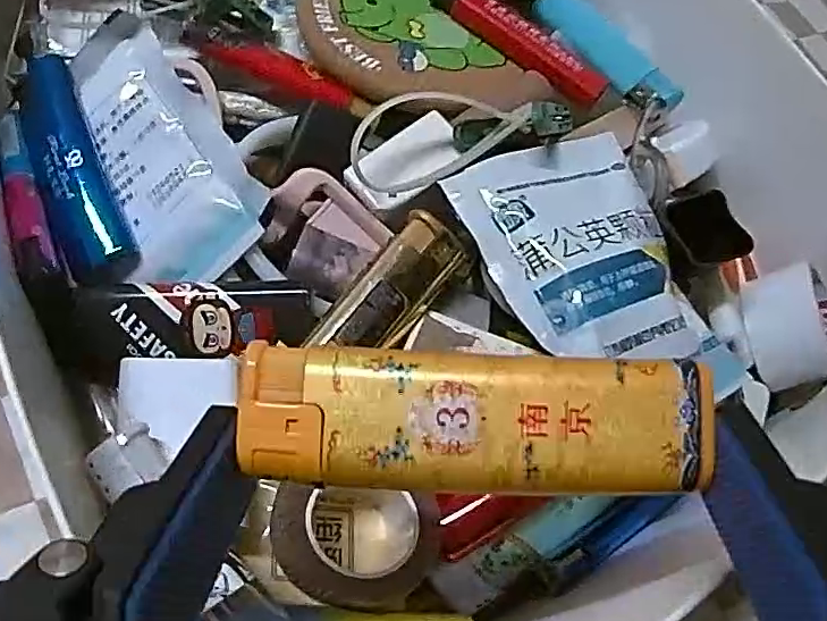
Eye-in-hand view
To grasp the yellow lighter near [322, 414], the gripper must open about 0.021 meters.
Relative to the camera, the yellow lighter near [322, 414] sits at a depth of 0.102 meters.
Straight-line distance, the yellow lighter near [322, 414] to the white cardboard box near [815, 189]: 0.214 meters.
